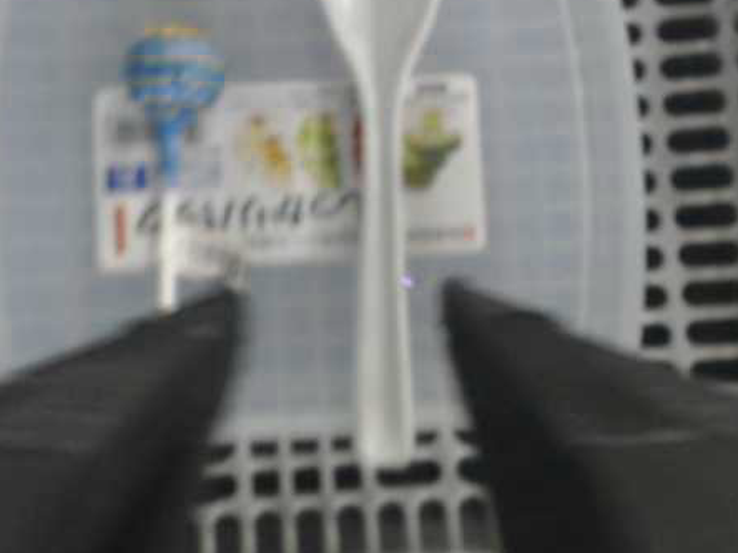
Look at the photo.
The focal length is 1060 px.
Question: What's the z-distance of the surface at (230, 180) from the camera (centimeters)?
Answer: It's roughly 31.6 cm from the lens.

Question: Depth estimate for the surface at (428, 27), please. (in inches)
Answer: 12.2 in or so.

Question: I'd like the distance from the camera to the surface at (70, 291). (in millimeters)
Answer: 313 mm or so.

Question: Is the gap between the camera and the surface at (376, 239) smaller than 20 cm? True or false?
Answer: false

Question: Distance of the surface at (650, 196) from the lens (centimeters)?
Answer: Approximately 39.9 cm.

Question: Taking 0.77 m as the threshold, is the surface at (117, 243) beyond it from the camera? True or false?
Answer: false

